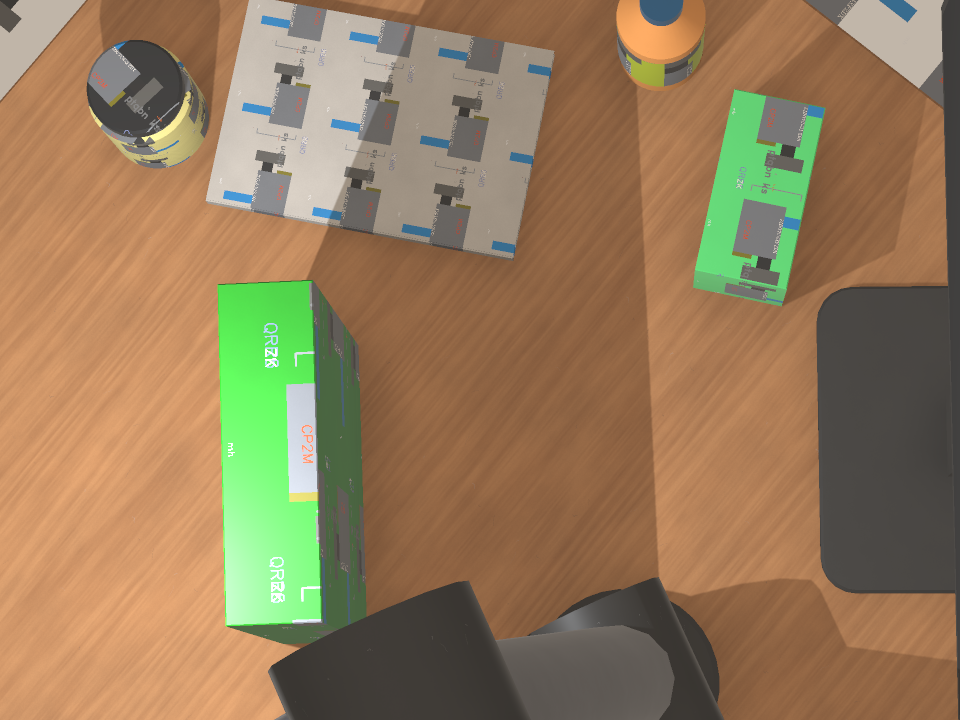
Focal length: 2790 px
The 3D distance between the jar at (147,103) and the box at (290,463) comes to 1.1 ft.
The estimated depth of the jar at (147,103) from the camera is 6.4 ft.
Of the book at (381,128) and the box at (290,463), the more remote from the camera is the book.
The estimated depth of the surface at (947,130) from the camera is 6.1 ft.
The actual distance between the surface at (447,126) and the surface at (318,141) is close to 0.3 ft.
